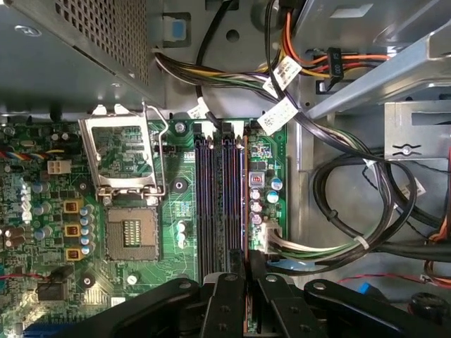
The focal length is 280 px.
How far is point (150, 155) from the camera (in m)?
0.192
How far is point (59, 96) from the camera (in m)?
0.165
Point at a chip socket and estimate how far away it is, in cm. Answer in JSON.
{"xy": [132, 228], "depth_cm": 21.4}
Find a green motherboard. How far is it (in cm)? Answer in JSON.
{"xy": [80, 253], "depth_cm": 21.1}
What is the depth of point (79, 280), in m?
0.218
